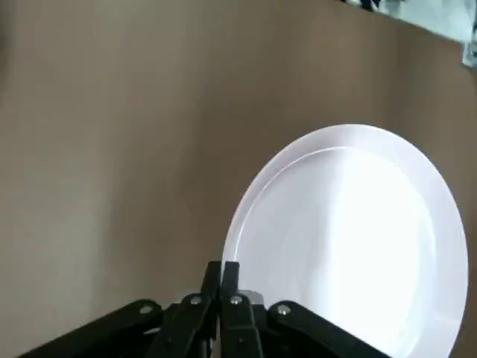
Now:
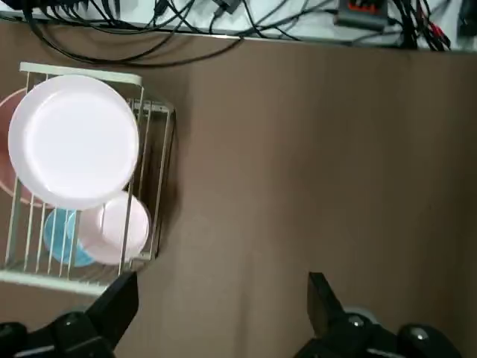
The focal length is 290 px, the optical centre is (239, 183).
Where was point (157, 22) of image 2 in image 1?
out of view
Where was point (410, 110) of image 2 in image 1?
[337, 77]
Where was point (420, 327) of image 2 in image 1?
on the gripper
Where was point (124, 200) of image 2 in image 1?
out of view
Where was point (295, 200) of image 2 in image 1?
[190, 184]
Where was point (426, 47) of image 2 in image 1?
[357, 2]
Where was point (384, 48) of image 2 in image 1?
out of view
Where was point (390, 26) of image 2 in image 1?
out of view
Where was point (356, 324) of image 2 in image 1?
on the gripper
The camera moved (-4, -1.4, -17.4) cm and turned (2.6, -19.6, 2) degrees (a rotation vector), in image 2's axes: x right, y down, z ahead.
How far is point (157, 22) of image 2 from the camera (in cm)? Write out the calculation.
In image 1: out of view, so can't triangulate
Depth by eye ≈ 57.9 cm
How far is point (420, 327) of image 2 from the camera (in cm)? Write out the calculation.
In image 1: it moves with the camera, so can't triangulate
Depth by eye ≈ 9.1 cm
